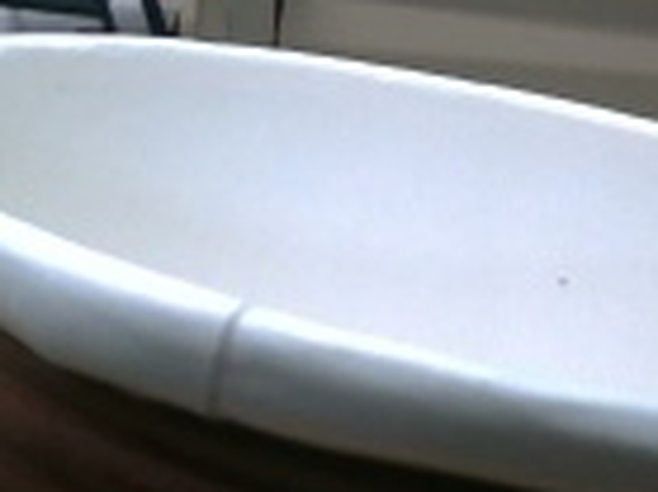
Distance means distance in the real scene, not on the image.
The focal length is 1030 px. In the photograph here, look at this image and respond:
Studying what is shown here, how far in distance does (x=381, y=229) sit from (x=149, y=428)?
6.7cm

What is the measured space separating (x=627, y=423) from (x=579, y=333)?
7.6cm

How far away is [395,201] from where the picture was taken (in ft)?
0.353

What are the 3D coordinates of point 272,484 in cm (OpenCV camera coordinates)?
(-0.2, 1.0, 4.3)

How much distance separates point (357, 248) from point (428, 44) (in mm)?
1463

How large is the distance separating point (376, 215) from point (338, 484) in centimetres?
6.7

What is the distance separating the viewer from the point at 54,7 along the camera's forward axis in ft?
10.770

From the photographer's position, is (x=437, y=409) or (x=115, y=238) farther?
(x=115, y=238)

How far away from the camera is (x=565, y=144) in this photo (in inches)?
4.36

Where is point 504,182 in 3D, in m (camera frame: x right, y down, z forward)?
(0.018, -0.007, 0.110)

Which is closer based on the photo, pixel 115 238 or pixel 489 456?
pixel 489 456

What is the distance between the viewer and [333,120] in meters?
0.102

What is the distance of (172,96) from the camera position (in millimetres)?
97

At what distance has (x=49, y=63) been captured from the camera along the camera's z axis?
0.299ft

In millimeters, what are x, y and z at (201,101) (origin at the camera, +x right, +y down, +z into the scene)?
(-12, -13, 98)

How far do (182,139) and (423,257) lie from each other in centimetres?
3.0

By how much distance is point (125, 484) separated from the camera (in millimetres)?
45

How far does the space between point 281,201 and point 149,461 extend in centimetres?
6.0

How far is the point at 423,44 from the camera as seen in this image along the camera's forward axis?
5.042 feet

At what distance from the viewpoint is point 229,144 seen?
9.9cm
